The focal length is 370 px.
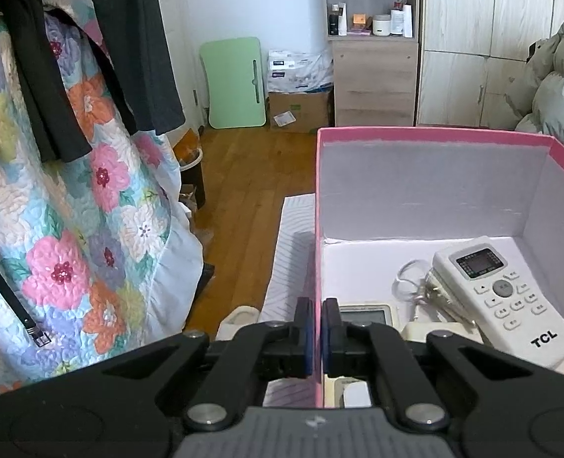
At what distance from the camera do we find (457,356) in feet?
0.244

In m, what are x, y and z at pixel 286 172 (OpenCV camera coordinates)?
(0.020, -0.287, 1.857)

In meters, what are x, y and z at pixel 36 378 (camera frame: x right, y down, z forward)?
(-0.502, 0.301, 0.584)

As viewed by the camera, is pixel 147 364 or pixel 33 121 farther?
pixel 33 121

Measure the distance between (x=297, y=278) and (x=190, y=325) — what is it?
3.096 feet

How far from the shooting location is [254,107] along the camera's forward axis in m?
2.281

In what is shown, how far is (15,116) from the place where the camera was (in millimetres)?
520

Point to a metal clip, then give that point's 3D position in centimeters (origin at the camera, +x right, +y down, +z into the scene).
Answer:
(411, 283), at (10.3, 4.4, 28.1)

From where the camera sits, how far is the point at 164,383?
0.069 metres

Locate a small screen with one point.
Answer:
(366, 315)

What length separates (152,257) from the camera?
0.983 metres

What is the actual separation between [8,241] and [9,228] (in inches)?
0.87

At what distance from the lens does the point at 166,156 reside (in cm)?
108.0

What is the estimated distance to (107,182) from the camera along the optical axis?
86.8cm

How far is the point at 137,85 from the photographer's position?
0.699 meters

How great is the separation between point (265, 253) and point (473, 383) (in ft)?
4.423

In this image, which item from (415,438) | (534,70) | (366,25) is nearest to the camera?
(415,438)

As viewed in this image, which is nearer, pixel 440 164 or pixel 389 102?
pixel 440 164

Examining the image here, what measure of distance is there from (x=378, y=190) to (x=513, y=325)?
0.490 feet
